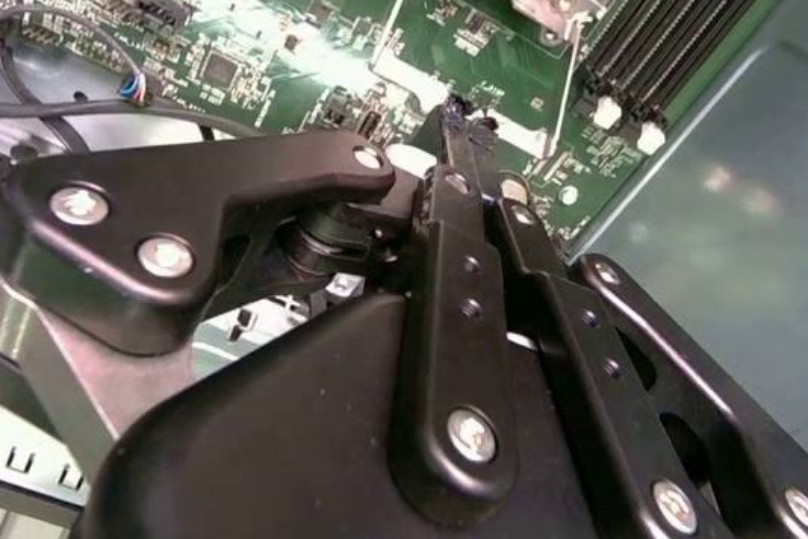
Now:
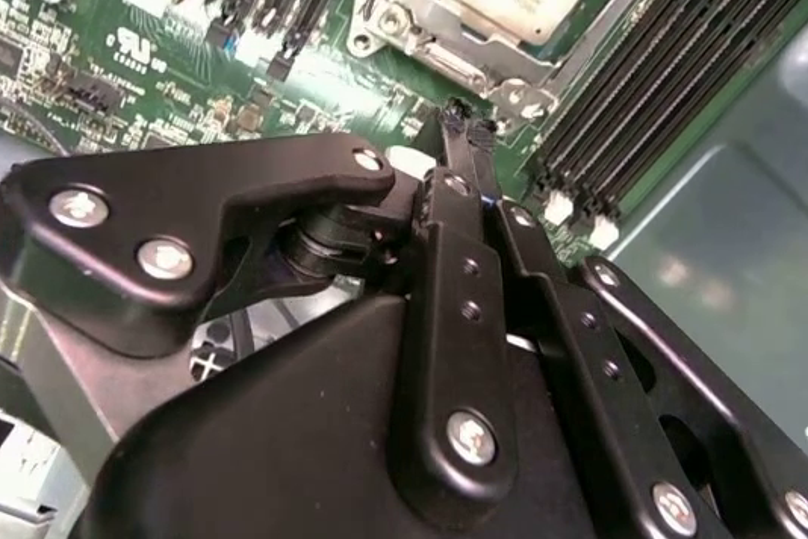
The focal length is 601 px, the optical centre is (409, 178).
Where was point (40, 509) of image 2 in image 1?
hidden
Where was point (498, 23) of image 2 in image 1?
out of view
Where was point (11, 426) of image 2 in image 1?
hidden
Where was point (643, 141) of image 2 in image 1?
[688, 48]
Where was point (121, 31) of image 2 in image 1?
out of view
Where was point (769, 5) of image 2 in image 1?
out of view
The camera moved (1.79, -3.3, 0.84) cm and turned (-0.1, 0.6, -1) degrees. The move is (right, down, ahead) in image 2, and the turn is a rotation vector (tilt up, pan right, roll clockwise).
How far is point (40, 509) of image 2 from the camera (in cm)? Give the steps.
Same point in image 1: hidden, so can't triangulate
Depth ≈ 19.4 cm
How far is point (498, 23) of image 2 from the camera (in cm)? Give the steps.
Same point in image 1: out of view, so can't triangulate
Depth ≈ 18.6 cm
